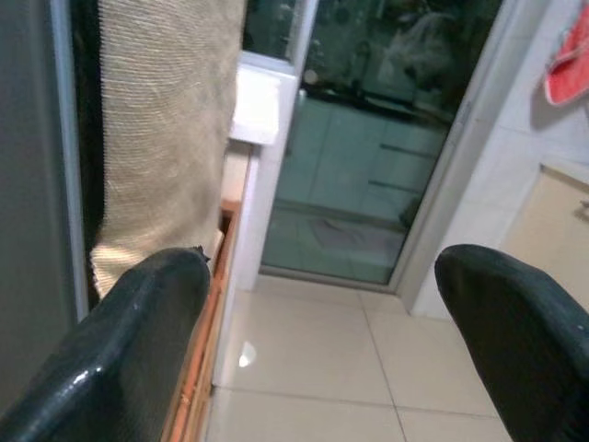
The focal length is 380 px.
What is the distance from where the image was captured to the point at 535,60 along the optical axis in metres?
1.008

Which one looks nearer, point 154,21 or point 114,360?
point 114,360

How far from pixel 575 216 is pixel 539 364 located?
119.2cm

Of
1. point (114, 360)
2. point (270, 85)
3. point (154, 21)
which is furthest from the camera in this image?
point (270, 85)

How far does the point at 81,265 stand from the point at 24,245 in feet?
0.087

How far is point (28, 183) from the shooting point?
16.6 cm

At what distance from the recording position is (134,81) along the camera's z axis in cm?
16.7

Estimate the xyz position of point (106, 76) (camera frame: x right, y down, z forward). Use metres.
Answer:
(-0.080, -0.060, 0.158)

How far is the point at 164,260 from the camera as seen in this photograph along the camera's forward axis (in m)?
0.083

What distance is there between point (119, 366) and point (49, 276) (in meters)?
0.163

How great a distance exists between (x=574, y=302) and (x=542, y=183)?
1.273 m

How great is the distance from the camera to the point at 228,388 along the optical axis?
98.8 centimetres

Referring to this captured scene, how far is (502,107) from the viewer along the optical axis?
3.470 feet

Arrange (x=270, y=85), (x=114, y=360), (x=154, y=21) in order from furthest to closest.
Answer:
(x=270, y=85), (x=154, y=21), (x=114, y=360)

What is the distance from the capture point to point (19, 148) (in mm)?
159

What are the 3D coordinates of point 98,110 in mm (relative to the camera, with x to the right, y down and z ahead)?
(-86, -48, 163)

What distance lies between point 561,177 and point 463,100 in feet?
1.170

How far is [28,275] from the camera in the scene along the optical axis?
0.188m

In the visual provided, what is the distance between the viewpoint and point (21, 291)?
0.192 metres

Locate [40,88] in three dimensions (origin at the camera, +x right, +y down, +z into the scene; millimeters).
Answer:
(-104, -53, 151)
